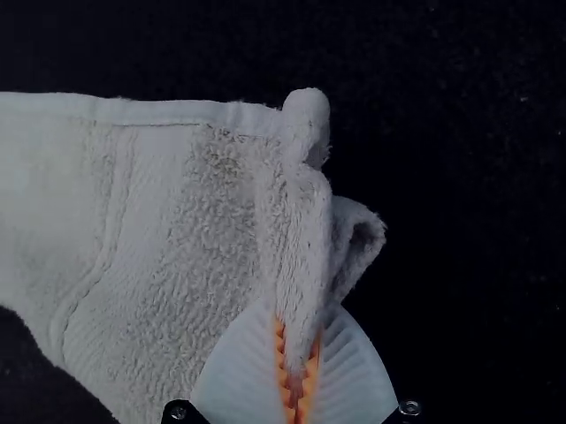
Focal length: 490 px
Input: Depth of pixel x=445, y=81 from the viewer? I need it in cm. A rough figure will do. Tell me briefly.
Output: Approximately 12 centimeters.
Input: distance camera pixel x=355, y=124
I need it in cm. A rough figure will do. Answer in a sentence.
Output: It's about 13 centimeters away.
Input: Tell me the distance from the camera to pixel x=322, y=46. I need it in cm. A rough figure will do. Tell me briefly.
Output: Roughly 14 centimeters.
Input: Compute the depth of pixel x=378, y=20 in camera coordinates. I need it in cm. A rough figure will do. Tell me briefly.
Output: Depth: 13 centimeters.
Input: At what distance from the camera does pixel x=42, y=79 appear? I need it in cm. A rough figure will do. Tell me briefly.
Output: Somewhere near 22 centimeters.
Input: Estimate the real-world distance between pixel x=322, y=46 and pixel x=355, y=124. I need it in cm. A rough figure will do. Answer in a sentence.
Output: That's roughly 3 centimeters.
